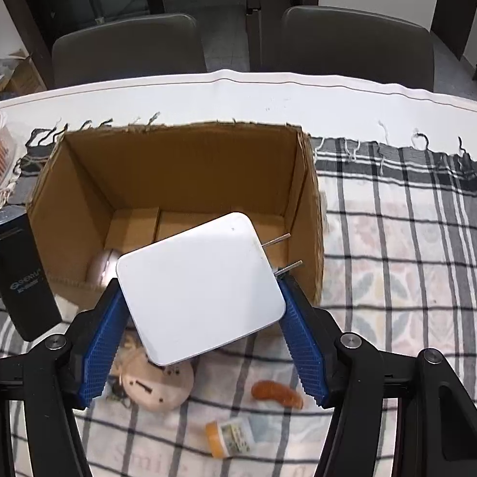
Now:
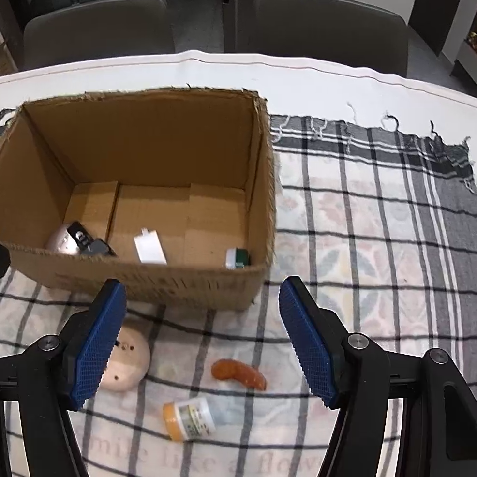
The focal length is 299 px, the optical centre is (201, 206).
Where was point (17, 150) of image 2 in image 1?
[59, 179]
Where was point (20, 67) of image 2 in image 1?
[49, 84]
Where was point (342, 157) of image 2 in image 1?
[376, 179]
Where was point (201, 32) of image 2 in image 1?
[225, 42]
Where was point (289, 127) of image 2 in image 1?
[323, 150]
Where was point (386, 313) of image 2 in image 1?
[416, 333]
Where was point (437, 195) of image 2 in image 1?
[466, 214]
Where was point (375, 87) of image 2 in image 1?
[404, 103]
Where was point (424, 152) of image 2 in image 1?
[453, 170]
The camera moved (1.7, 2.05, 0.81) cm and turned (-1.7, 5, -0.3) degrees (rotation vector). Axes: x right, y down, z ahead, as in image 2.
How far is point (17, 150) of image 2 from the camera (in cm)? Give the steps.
Match in image 1: (59, 179)
Lens distortion: too large to triangulate
Depth ≈ 24.7 cm
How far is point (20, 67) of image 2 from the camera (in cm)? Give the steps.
Match in image 1: (49, 84)
Lens distortion: too large to triangulate
Depth ≈ 146.5 cm
